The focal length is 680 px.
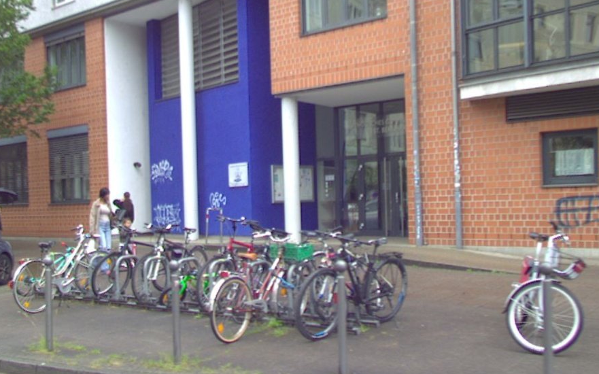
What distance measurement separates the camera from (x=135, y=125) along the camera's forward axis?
22.0 meters

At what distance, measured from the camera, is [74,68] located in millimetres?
22851

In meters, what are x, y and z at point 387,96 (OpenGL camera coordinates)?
(2.27, 2.31, -18.28)

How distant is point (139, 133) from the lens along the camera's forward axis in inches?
875

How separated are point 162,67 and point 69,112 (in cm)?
351

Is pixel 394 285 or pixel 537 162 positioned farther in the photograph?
pixel 537 162

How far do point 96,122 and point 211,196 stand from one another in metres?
4.94

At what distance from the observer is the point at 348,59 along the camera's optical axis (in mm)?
15757

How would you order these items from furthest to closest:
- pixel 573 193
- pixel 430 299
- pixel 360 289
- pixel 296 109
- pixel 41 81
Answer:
pixel 41 81 > pixel 296 109 > pixel 573 193 > pixel 430 299 > pixel 360 289

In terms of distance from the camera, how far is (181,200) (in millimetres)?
20284

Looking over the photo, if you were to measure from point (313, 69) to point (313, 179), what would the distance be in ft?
13.4

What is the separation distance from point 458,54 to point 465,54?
1.58 ft

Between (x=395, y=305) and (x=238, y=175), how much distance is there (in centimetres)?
1097

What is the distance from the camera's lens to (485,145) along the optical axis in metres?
13.9

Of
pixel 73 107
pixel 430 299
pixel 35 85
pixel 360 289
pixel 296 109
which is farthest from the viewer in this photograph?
pixel 73 107

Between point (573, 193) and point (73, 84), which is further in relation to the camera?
point (73, 84)

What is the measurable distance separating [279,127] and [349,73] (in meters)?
3.57

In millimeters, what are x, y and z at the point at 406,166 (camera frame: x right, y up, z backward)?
(2239, 427, -14722)

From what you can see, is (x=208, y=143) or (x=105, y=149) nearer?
(x=208, y=143)

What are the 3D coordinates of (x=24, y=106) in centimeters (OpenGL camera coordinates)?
(-837, 239, -1997)

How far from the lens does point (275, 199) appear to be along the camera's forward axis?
60.3ft

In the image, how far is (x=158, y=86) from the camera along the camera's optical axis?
21.5 m

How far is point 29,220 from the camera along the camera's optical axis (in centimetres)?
2354
